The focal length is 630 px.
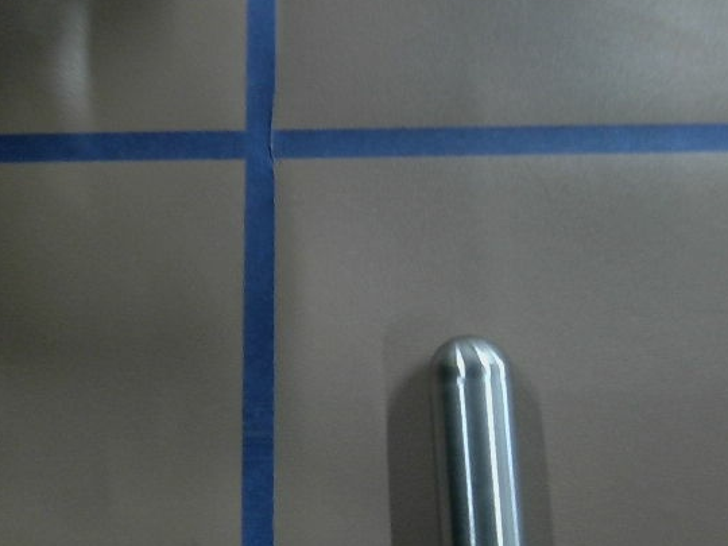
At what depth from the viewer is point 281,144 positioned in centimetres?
20.4

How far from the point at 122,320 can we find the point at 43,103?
7.7cm

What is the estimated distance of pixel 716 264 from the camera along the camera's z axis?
20.0cm

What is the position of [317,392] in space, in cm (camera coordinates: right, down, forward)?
(-1.4, 3.7, 19.3)

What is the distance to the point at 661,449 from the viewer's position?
192mm

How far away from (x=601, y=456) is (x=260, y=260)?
0.121m

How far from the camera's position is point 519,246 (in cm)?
20.0

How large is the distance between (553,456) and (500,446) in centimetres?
2.5

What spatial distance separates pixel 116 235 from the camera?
199 mm

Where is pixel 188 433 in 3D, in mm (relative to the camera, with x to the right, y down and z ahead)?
(-54, 49, 191)

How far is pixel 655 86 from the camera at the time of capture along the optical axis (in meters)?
0.208

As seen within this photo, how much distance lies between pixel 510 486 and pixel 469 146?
10.5cm

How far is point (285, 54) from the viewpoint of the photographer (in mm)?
208

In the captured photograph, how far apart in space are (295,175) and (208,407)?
7.8cm

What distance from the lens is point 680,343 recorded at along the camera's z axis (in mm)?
196

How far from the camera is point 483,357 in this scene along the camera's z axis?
18.0 centimetres

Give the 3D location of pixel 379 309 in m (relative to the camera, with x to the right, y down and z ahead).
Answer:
(0.005, 0.011, 0.197)

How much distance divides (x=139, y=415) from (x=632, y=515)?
153 mm
